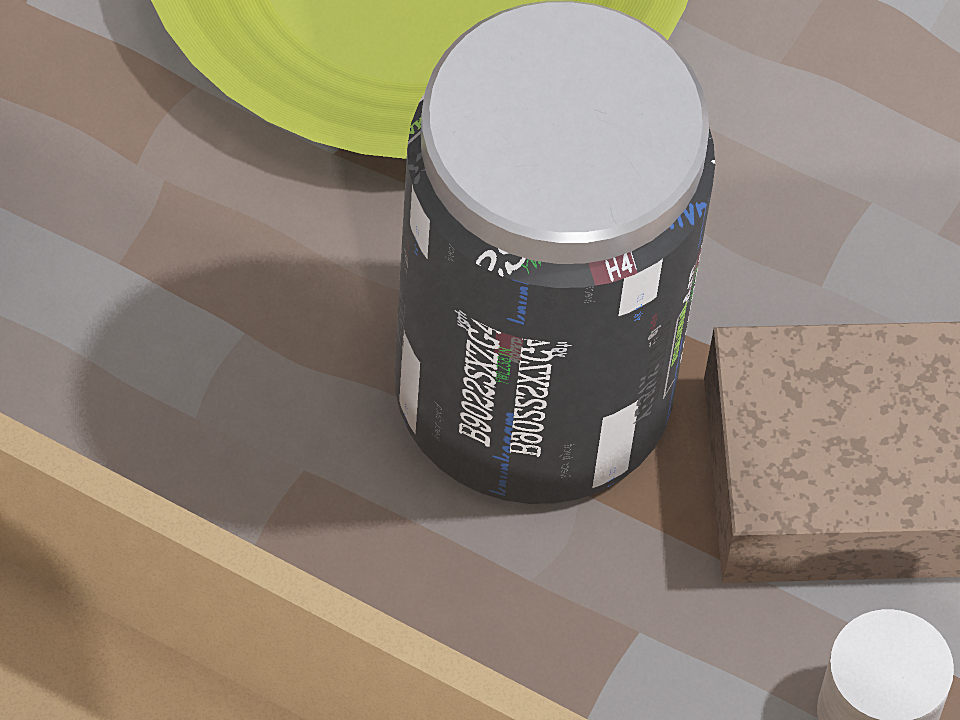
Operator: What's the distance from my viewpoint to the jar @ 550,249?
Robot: 3.6 ft
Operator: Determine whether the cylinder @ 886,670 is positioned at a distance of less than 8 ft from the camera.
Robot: yes
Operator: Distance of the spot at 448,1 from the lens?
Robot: 4.3 ft
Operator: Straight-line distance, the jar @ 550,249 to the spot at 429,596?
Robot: 0.5 ft
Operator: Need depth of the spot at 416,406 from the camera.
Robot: 3.9 ft
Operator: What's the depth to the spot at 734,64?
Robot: 4.3 ft
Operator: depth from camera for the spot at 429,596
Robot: 3.9 ft
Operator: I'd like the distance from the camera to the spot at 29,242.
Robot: 4.1 ft
